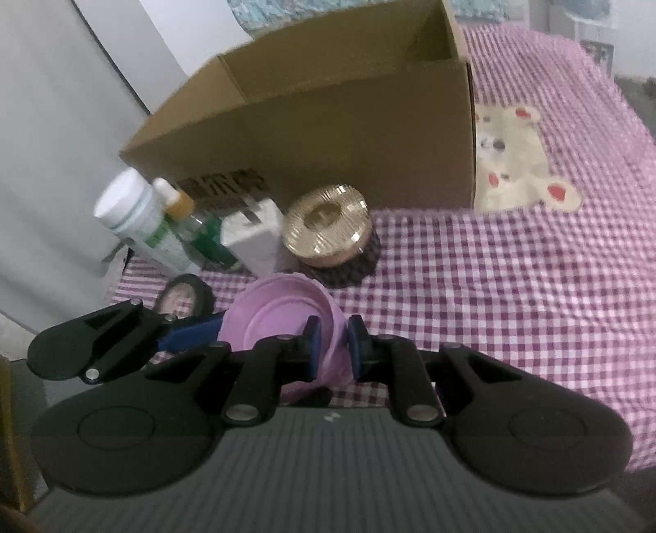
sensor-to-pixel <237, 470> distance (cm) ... 4.0
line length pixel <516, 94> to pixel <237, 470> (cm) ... 40.0
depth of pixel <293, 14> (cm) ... 111.7
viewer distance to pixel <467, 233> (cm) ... 20.7
